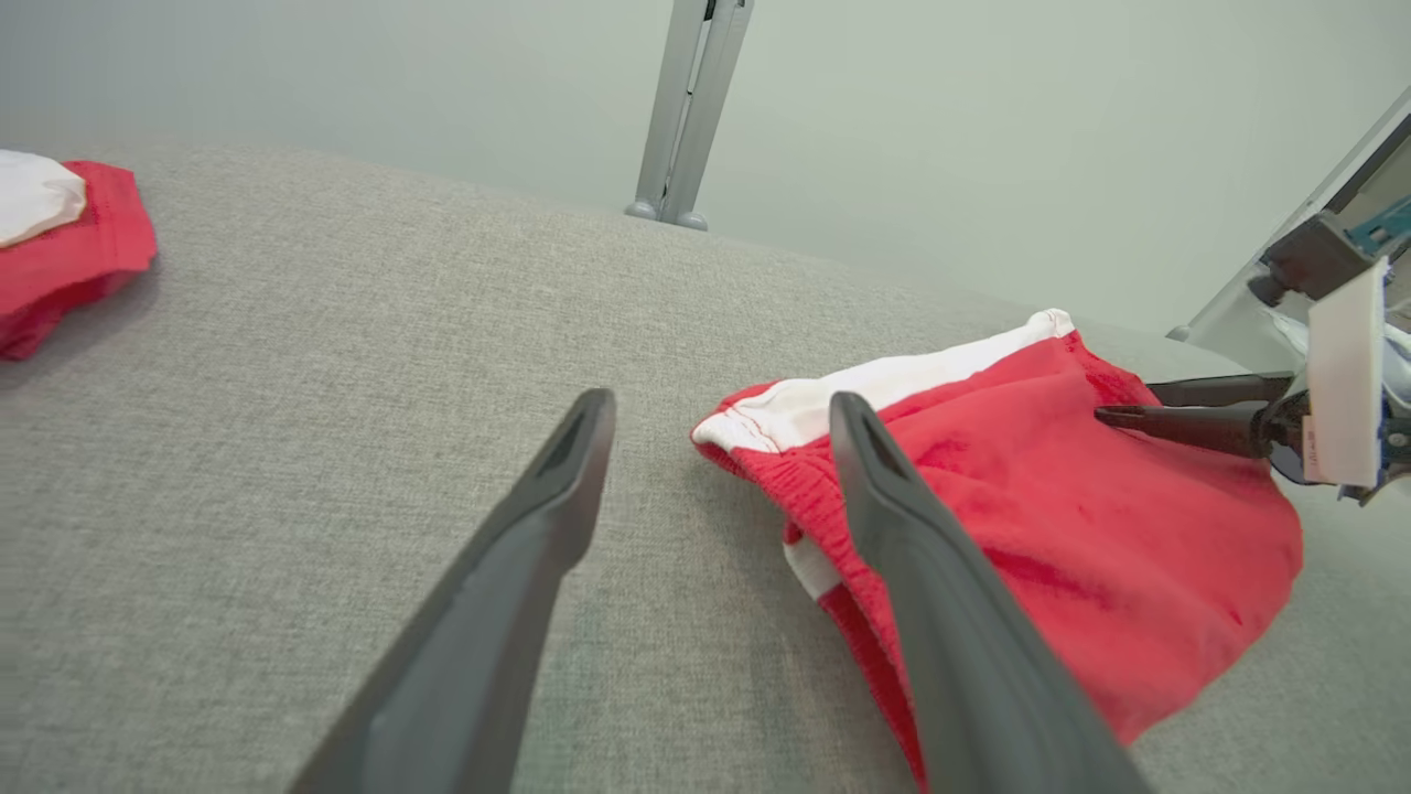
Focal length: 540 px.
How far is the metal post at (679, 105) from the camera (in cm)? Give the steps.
True span ≈ 7.5 cm
Opposite edges: (654, 100), (720, 114)
Apparent span = √((720 − 654)² + (114 − 100)²) = 67 px
Depth = focal length × true span / apparent span = 540 × 7.5 / 67 = 60.4 cm
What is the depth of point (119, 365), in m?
0.15
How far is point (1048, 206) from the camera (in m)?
0.75
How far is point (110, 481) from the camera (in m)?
0.13
